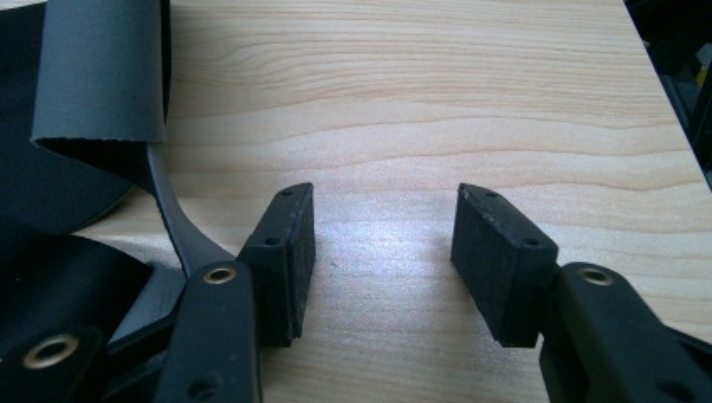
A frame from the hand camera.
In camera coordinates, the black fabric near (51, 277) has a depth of 4 inches.
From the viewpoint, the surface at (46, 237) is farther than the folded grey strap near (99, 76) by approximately 2 inches.
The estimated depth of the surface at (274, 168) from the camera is 5 inches.
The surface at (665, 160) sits 5 inches from the camera.
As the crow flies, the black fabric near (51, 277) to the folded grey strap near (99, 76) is 3 inches.
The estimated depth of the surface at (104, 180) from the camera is 5 inches.
